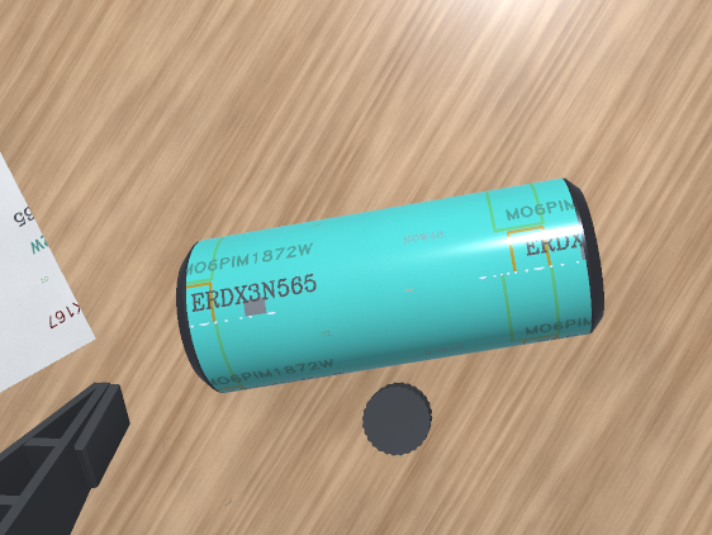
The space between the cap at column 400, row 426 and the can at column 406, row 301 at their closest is 1.2 cm.
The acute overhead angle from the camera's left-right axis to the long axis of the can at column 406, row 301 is 9°.
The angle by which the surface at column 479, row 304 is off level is 23°.
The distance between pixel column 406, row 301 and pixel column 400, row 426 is 6.2 cm.
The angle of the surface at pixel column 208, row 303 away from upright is 81°.
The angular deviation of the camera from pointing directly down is 9°.
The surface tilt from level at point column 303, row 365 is 52°.
